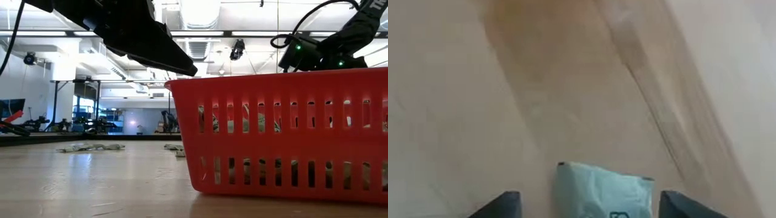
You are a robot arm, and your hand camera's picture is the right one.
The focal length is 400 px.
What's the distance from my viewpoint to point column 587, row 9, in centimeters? About 12.6 cm
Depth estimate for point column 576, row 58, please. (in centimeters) About 12.1 cm
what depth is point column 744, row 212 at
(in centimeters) About 12.1 cm
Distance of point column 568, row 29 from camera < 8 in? Yes
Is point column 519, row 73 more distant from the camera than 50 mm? Yes
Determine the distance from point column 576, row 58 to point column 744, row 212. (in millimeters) About 68 mm
